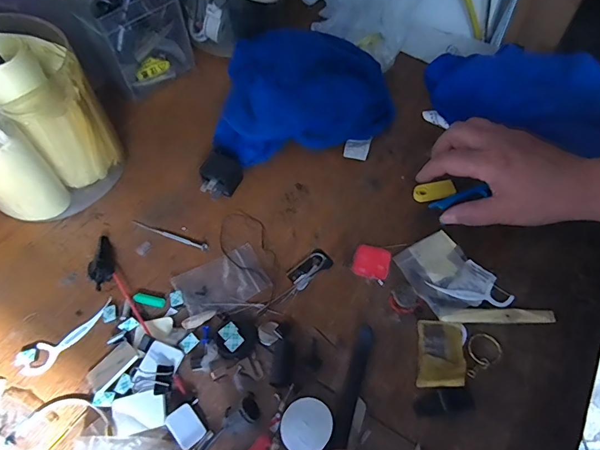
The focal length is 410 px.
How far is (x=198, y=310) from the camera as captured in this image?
0.343 m

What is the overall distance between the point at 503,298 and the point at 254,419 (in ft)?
0.715

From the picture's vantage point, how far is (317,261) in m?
0.364

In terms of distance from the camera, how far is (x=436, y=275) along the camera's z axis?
0.346m

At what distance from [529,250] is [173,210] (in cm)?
33.1

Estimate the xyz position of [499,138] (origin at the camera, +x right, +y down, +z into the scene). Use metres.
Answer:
(0.160, -0.068, 0.316)

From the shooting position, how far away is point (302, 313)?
344mm

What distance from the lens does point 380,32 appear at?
1.602 ft

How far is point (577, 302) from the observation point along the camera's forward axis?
321 millimetres

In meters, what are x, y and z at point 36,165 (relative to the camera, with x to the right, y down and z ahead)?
(-0.221, -0.050, 0.377)

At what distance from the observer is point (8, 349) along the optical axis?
338 millimetres

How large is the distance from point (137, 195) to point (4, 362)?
6.62 inches

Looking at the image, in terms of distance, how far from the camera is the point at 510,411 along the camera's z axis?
288mm

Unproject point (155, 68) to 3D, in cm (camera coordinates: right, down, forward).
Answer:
(-15.6, -17.1, 47.7)

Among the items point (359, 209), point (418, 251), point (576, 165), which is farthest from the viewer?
point (359, 209)

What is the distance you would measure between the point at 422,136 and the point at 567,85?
0.497 ft

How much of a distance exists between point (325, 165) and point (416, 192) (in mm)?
96

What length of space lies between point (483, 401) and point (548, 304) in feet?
0.330

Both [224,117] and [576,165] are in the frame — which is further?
[224,117]

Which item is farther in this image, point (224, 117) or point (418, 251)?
point (224, 117)

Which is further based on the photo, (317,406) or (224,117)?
(224,117)

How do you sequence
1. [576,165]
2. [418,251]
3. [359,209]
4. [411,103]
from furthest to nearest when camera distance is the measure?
[411,103] → [359,209] → [418,251] → [576,165]

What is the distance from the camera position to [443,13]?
0.518 meters
